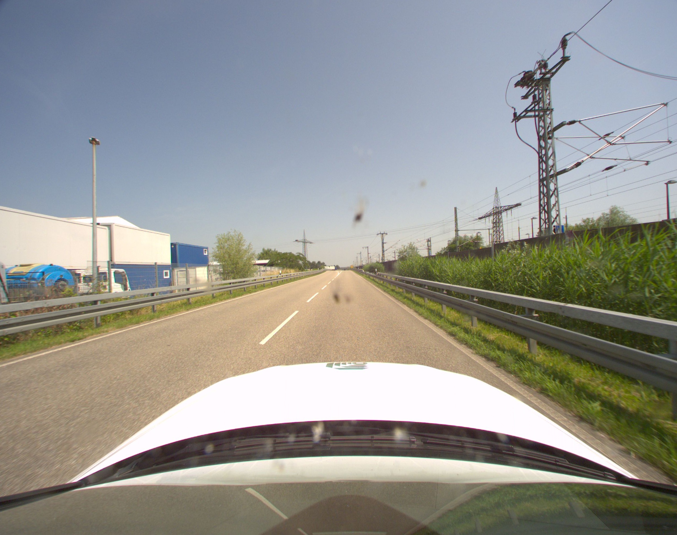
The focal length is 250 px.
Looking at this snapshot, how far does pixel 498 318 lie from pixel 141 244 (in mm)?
24323

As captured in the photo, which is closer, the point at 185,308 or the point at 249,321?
the point at 249,321

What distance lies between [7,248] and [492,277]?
67.0 feet

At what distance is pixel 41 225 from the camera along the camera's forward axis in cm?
1309

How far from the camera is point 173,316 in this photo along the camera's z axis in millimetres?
8165

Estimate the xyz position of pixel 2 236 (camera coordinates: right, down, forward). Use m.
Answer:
(-15.47, -1.31, 11.50)

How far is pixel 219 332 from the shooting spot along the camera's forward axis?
6.01m

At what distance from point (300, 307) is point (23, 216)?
14.7 meters

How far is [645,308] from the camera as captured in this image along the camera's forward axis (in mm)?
3885

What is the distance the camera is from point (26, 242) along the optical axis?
1245 cm

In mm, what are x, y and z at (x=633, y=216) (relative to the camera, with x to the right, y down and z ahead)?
(75894, -12661, 66195)

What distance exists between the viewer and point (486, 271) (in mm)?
8693

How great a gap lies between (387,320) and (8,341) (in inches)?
368

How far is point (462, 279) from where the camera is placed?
1095 cm

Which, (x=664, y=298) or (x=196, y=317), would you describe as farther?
(x=196, y=317)

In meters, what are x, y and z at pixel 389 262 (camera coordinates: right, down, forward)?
(9.23, -0.66, 51.21)

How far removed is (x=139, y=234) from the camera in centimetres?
1979

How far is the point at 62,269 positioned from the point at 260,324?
11662mm

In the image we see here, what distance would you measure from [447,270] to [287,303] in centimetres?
695

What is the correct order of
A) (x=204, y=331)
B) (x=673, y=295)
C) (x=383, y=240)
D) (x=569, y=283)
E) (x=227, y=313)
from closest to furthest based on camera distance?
(x=673, y=295) → (x=569, y=283) → (x=204, y=331) → (x=227, y=313) → (x=383, y=240)

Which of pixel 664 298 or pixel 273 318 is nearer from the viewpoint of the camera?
pixel 664 298

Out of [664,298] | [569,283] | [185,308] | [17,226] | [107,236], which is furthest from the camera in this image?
[107,236]

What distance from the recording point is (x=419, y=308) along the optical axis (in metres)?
8.34
